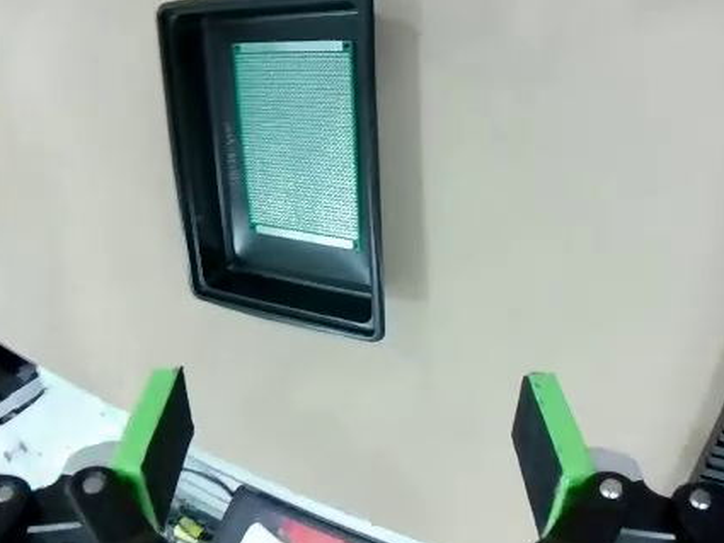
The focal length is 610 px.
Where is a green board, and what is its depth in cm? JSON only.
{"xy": [293, 84], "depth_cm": 33.6}
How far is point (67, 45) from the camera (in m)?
0.42
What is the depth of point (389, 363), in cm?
37.0
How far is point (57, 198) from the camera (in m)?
0.49
